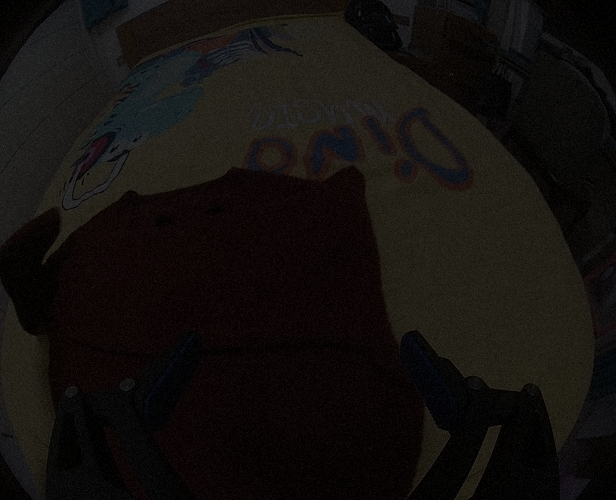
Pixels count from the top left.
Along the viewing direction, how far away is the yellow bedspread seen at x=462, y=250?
23.1 centimeters
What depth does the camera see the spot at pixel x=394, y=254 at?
23.5 centimeters
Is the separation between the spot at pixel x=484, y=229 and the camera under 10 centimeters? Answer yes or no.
No
